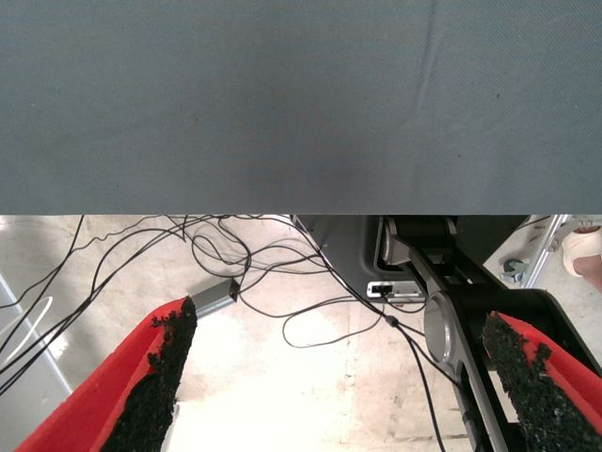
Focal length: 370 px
(1) Compare pixel (352, 345) with pixel (542, 283): which one is closer to the camera?
[A] pixel (352, 345) [B] pixel (542, 283)
Solution: B
(2) Quick one: depth of pixel (580, 59)?
[A] 0.10 metres [B] 0.06 metres [C] 0.19 metres [D] 0.03 metres
Solution: C
(3) How much distance separates the camera from pixel (256, 233)?
[A] 2.18 metres [B] 1.23 metres
Solution: B
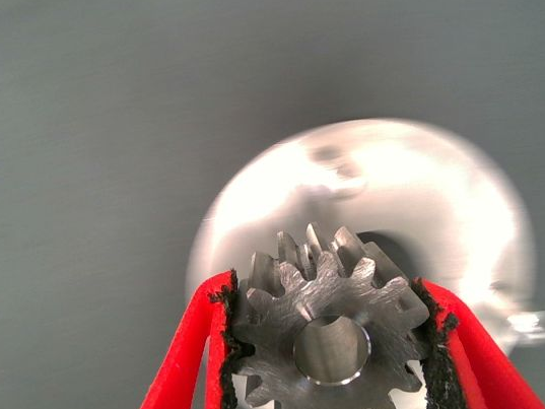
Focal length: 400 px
(4) Compare pixel (417, 69) with pixel (469, 365): which one is closer to the camera?
[A] pixel (417, 69) [B] pixel (469, 365)
Solution: B
(5) Quick one: depth of pixel (48, 226)?
[A] 0.15 metres [B] 0.30 metres
Solution: A
(6) How much distance separates the camera from pixel (263, 152)?
[A] 0.85 metres [B] 0.15 metres [C] 0.48 metres [D] 0.27 metres
Solution: B
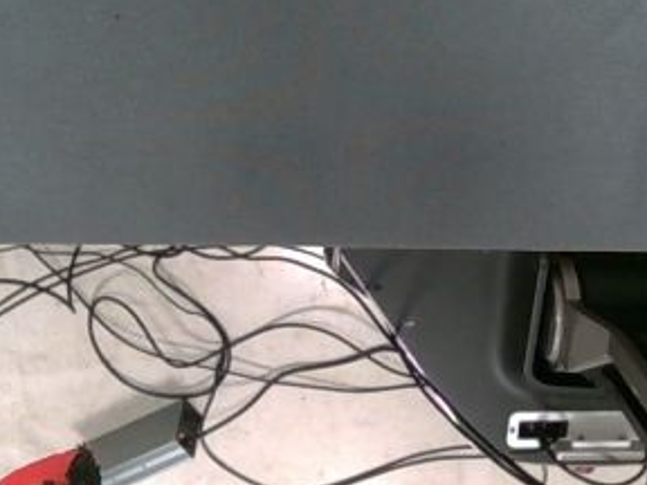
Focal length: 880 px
(7) Compare pixel (436, 5) with pixel (189, 394): which one is closer to the camera?
[A] pixel (189, 394) [B] pixel (436, 5)
Solution: B
(8) Quick one: depth of pixel (405, 57)?
[A] 0.22 metres [B] 0.96 metres [C] 0.46 metres [D] 0.10 metres
Solution: A
(9) How much distance separates the camera from pixel (59, 394)?
[A] 1.33 metres [B] 2.60 metres [C] 0.68 metres [D] 5.08 metres
Solution: A
